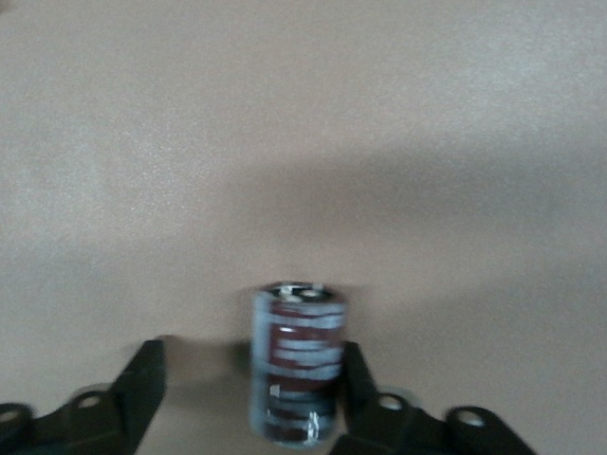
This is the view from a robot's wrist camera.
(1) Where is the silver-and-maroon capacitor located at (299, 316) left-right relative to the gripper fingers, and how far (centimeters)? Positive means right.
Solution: 1.7
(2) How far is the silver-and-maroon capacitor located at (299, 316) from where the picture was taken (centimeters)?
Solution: 12.1
